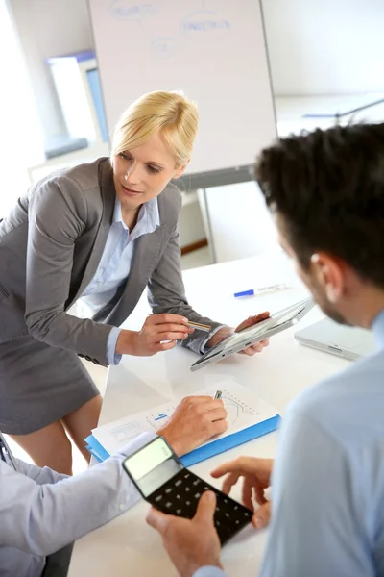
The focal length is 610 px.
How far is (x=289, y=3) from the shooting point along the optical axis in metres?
2.89

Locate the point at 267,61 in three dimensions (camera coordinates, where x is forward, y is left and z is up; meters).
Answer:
(2.42, -0.30, 0.90)

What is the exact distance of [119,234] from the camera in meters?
1.47

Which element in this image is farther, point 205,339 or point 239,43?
point 239,43

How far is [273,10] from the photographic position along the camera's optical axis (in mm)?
2918

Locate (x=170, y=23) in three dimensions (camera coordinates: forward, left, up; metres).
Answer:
(2.34, 0.08, 1.01)

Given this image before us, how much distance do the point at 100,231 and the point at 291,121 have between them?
5.79ft

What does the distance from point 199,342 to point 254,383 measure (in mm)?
210

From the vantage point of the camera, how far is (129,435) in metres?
1.09

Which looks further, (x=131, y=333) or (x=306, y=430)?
(x=131, y=333)

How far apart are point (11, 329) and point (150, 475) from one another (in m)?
0.80

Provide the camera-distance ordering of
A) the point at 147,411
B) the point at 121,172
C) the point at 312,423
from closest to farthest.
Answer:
1. the point at 312,423
2. the point at 147,411
3. the point at 121,172

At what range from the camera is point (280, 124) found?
2.92 m

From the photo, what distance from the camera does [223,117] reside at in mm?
2441

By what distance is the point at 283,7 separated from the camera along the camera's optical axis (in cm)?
290

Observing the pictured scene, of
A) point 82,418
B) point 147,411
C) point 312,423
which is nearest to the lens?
point 312,423

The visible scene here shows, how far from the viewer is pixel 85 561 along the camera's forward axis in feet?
2.79

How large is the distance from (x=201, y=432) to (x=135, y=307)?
703mm

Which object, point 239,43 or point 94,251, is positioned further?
point 239,43

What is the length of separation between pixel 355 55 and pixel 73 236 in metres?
2.08

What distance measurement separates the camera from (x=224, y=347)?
49.9 inches

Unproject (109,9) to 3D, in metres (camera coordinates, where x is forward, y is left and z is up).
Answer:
(2.28, 0.31, 1.04)

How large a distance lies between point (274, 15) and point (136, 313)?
1.91 meters
